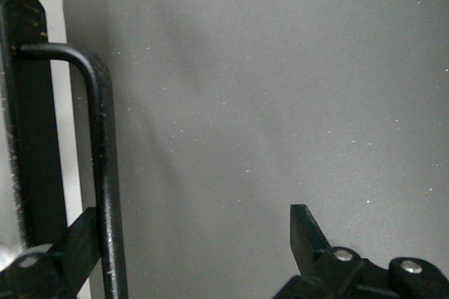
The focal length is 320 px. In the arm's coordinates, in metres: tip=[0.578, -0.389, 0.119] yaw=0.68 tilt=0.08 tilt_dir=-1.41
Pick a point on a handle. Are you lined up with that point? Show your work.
Handle: at (107, 153)
Where the gripper would land: (213, 152)
Error right in the picture ≈ -0.033 m
Error up in the picture ≈ 0.048 m
Picture right, in the arm's axes = (cos(yaw), sin(yaw)) = (cos(0.68), sin(0.68)) = (0.778, 0.629)
Picture up, in the arm's axes = (-sin(yaw), cos(yaw)) = (-0.629, 0.778)
Move = error right × picture right + error up × picture up = -0.033 × (0.778, 0.629) + 0.048 × (-0.629, 0.778) = (-0.056, 0.017) m
New position = tip + move = (0.578, -0.389) + (-0.056, 0.017) = (0.522, -0.372) m
Length of the move = √((-0.056)² + 0.017²) = 0.059 m
Lined up (within 0.02 m)? 0.059 ≥ 0.02, so no
